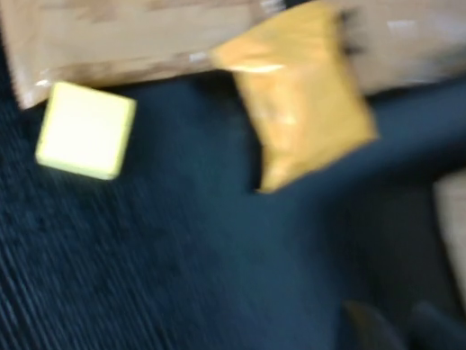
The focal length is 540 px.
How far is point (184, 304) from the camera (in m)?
0.286
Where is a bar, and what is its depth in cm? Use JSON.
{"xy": [132, 31], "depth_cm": 27.7}
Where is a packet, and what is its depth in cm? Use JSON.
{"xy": [300, 89], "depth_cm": 28.6}
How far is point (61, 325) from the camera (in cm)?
27.2
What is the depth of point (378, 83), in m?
0.299
